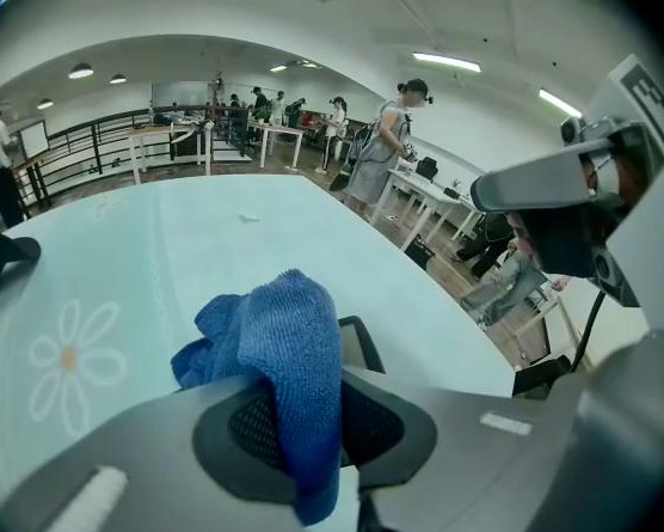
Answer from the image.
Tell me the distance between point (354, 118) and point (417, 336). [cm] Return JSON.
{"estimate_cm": 627.8}
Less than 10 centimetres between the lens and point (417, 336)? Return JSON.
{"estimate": false}
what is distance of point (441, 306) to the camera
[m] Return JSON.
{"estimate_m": 0.296}
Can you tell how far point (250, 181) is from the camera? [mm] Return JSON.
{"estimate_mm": 445}
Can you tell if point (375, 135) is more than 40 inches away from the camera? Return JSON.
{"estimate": true}
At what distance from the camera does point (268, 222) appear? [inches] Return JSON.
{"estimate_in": 12.5}
